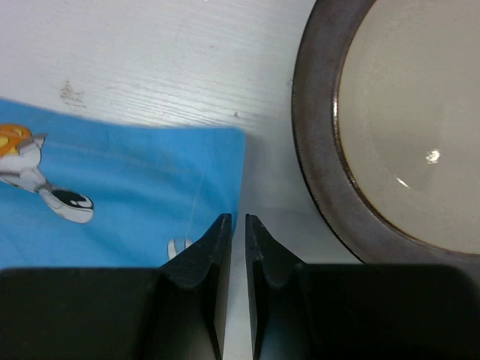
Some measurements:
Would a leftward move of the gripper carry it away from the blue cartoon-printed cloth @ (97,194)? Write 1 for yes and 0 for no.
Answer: 0
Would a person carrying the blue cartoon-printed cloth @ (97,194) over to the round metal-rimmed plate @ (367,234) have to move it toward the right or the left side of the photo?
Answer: right
